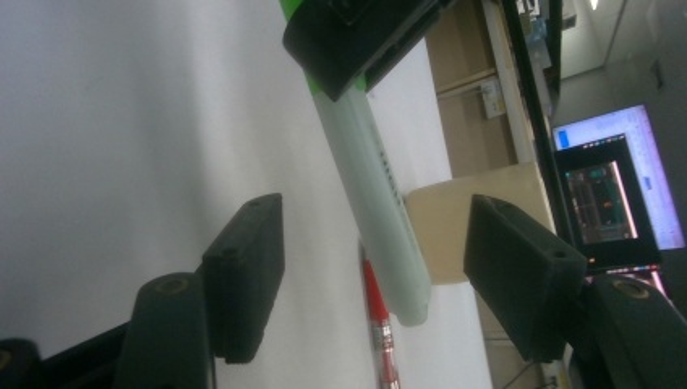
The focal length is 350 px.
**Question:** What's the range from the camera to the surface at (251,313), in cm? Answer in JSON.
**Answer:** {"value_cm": 7.2}

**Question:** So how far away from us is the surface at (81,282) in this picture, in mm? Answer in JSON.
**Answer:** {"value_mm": 98}

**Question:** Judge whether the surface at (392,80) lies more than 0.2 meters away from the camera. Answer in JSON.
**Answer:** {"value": true}

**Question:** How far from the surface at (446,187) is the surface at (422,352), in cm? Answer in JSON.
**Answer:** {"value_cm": 13.7}

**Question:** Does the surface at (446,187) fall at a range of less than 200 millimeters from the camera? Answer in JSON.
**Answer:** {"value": false}

